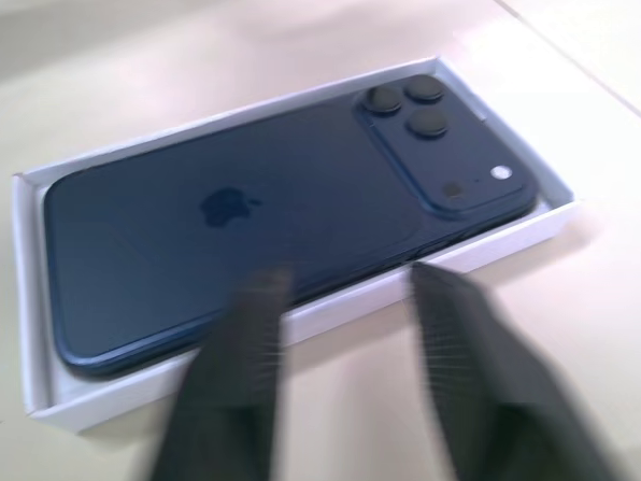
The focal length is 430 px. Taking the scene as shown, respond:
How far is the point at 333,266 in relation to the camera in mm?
124

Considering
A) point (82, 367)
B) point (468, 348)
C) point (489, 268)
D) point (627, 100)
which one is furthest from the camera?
point (627, 100)

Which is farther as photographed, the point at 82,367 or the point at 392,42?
the point at 392,42

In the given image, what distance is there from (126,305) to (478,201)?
0.114 meters

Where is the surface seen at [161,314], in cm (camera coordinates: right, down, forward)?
(-4.4, 2.1, 11.7)

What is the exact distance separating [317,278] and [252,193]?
1.67 inches

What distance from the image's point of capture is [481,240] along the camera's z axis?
0.454 ft

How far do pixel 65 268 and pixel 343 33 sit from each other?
0.191 meters

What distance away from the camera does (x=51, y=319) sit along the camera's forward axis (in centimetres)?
11.9

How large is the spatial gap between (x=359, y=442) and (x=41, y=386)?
8.5 cm

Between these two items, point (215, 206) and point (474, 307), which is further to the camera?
point (215, 206)

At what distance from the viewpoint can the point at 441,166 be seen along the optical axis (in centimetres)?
15.0

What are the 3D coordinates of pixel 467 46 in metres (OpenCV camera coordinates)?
(0.082, -0.108, 0.238)

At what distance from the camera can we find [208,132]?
16.5 centimetres

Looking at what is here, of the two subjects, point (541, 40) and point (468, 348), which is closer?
point (468, 348)

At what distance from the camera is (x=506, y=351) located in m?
0.066

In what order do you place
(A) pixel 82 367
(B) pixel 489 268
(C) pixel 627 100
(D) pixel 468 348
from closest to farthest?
(D) pixel 468 348 → (A) pixel 82 367 → (B) pixel 489 268 → (C) pixel 627 100

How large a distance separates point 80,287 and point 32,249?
0.093 feet

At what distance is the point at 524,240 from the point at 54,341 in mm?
152

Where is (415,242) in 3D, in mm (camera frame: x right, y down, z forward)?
(29, 1, 132)

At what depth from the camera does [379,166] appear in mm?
151

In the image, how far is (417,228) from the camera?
0.135m

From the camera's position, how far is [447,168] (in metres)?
0.149
